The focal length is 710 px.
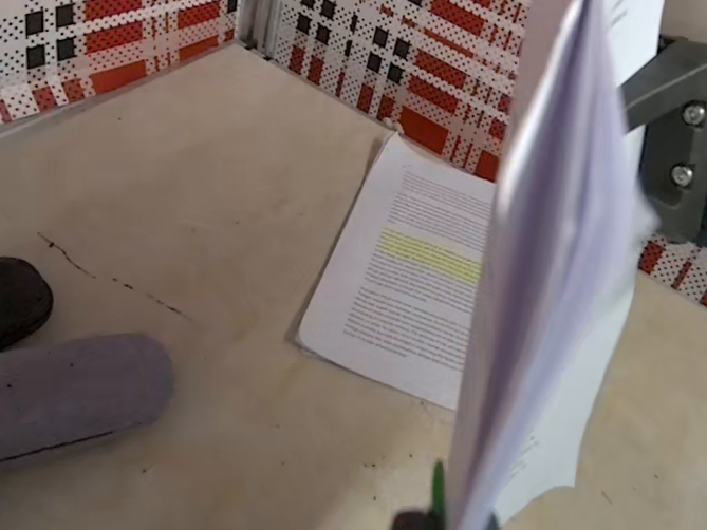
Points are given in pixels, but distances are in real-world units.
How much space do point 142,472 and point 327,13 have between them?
58.5cm

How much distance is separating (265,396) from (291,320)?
0.231 feet

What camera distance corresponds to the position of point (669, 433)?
1.958 feet

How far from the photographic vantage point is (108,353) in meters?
0.496

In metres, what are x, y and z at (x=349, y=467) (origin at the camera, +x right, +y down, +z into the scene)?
(0.001, 0.125, 0.517)

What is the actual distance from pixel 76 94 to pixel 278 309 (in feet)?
1.174

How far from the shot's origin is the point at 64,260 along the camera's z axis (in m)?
0.590

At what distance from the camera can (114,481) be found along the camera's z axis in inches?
18.86

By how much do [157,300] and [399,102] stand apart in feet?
1.411

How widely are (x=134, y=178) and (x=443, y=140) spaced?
381 millimetres

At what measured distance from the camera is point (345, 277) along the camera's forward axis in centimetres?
63.9

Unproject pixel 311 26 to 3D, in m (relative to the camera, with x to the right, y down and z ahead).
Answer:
(-0.052, -0.292, 0.905)

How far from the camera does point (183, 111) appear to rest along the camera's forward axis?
75.8 centimetres

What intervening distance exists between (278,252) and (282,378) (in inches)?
4.94

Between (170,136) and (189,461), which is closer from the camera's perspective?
(189,461)

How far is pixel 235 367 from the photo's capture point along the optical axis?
1.816ft

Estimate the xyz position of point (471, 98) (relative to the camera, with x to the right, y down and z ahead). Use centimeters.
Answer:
(14.6, -19.0, 83.1)

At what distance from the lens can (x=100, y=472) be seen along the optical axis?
48.1 cm

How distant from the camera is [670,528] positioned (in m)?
0.534
